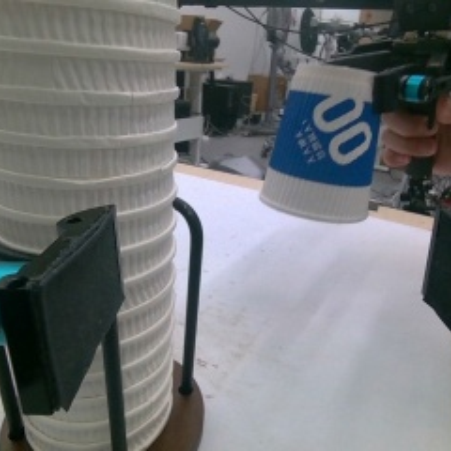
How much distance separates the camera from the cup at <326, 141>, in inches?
About 9.7 in.
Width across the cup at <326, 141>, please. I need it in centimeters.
About 6.4 cm.
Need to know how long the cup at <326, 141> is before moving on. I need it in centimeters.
About 9.1 cm.
